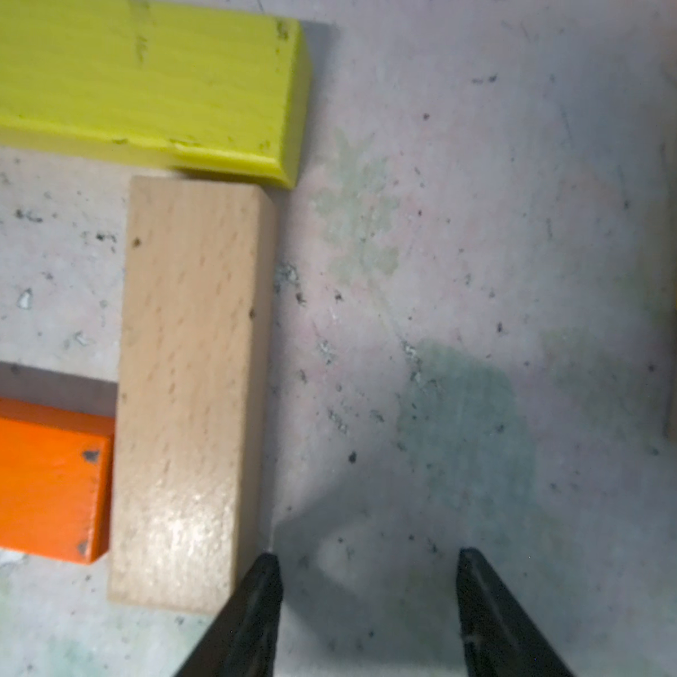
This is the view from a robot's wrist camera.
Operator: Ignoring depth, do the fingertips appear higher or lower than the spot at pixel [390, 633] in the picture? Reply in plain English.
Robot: In the picture, the fingertips appear higher than the spot at pixel [390, 633].
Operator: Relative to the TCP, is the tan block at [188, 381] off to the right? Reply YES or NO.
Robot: NO
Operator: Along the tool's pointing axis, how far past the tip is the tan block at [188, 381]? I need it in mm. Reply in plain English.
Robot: Projected onto the approach axis, the distance from the fingertips to the tan block at [188, 381] comes to 10 millimeters.
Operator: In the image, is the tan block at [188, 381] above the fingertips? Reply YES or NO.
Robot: YES.
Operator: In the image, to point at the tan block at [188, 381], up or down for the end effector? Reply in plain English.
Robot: The gripper, to aim squarely at the tan block at [188, 381], must move in the image up.
